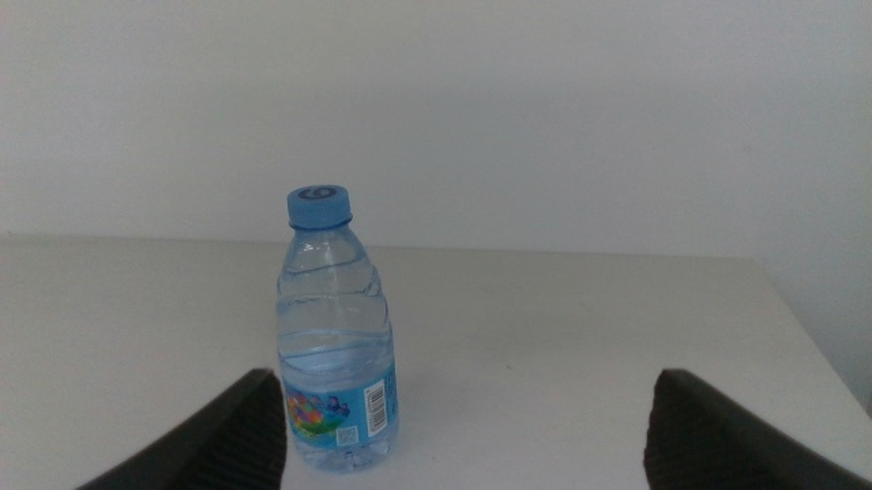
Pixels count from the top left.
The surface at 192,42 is 21 centimetres above the table.
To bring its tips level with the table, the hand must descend 19 centimetres.
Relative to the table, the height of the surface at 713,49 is 20 centimetres.
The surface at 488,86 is 17 centimetres above the table.
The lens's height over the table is 26 centimetres.
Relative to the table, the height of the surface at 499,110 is 15 centimetres.
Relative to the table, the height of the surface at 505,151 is 11 centimetres.
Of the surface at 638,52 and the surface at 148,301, the surface at 148,301 is lower.
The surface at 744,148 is 11 centimetres above the table.
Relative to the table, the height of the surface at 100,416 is 0 centimetres.
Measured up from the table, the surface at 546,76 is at 18 centimetres.
